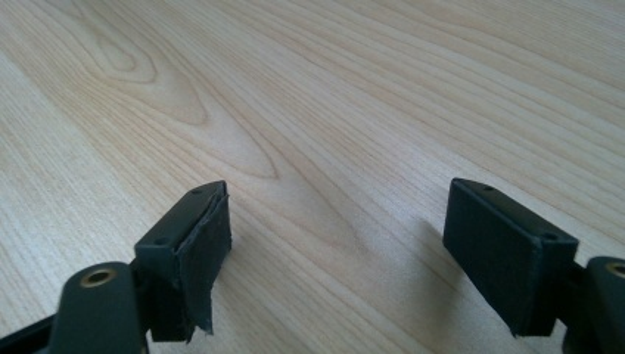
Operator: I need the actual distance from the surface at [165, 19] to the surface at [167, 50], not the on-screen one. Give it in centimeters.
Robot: 2.5 centimeters
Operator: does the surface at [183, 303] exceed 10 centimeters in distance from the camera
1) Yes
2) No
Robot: 2
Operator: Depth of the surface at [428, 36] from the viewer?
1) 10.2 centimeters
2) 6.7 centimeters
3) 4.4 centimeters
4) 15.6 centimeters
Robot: 4
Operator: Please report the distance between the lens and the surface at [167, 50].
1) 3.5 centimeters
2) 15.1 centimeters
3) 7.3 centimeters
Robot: 2
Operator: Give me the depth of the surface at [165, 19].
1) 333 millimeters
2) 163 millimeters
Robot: 2
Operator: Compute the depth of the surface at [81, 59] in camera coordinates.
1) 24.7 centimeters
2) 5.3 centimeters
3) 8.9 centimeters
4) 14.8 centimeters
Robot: 4
